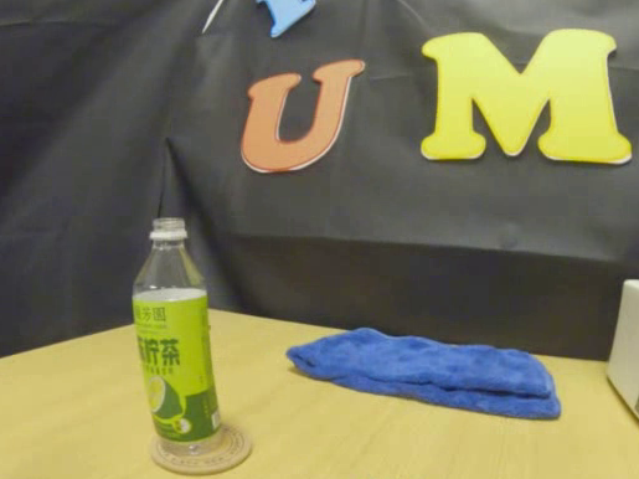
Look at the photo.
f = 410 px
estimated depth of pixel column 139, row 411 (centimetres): 37.0
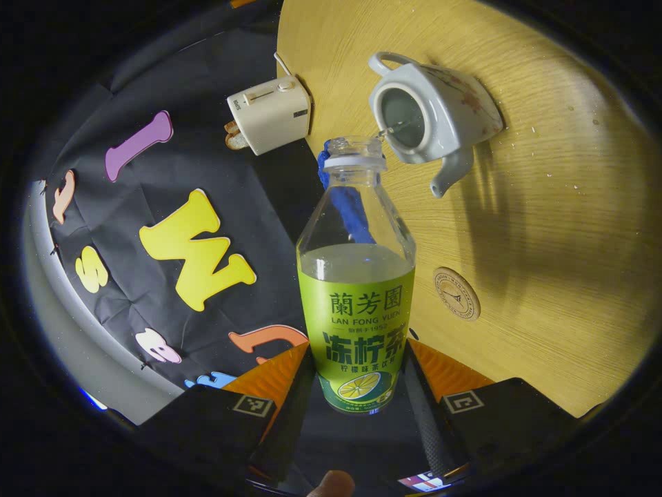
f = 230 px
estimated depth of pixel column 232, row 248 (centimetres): 58.0
